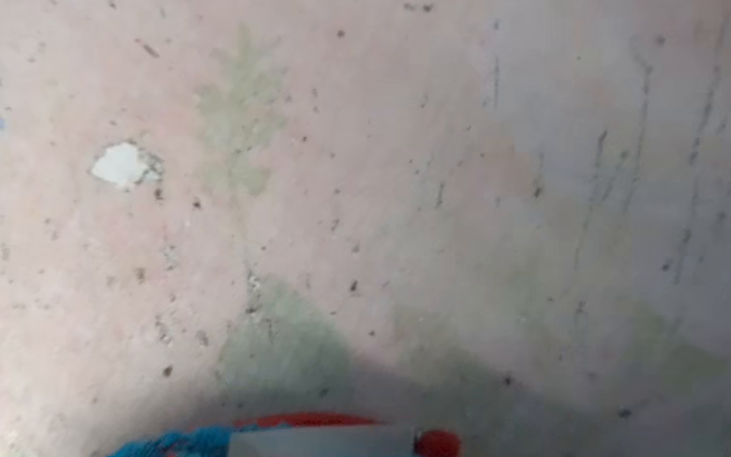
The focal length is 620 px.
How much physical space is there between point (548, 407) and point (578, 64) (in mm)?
66

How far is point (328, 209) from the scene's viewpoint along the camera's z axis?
0.491 feet

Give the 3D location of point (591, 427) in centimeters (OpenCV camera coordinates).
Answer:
(4.6, 4.1, 15.0)

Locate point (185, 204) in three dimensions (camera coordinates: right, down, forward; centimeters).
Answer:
(-4.2, -0.6, 14.8)

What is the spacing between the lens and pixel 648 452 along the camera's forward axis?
0.492 feet

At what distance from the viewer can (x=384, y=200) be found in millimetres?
151

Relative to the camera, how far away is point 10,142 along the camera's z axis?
0.478ft

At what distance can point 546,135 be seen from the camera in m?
0.154

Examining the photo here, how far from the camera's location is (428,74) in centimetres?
15.3

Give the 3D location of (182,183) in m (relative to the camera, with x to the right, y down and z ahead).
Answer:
(-0.043, -0.011, 0.148)

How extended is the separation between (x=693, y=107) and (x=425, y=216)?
52 millimetres

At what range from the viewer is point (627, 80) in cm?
15.5

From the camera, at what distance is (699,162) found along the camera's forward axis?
0.155 metres

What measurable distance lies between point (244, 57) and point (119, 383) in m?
0.078

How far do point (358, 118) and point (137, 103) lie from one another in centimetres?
5.1

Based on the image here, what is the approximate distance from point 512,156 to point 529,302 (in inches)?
1.15

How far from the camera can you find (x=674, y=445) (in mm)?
151

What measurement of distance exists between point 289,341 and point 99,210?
55 mm
